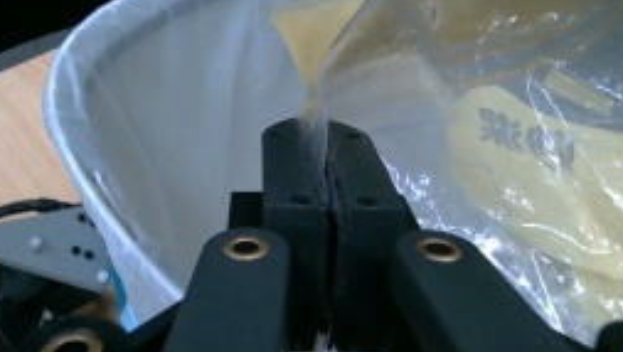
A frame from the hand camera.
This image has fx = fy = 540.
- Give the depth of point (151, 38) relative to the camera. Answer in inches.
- 8.5 inches from the camera.
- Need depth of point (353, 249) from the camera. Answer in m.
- It's 0.082 metres away.
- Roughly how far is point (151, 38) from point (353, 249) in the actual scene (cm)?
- roughly 16.8 centimetres
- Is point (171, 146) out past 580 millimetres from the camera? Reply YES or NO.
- NO.
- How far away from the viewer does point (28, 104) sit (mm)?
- It's about 506 millimetres away.
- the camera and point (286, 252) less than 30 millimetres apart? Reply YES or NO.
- NO.
